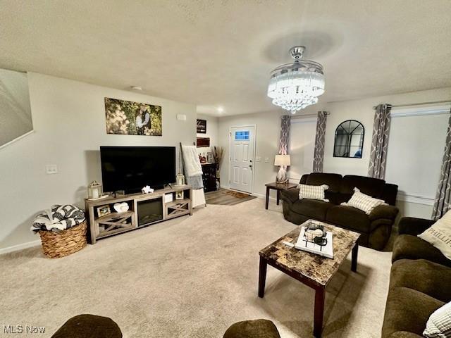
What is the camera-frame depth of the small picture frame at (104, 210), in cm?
295.9
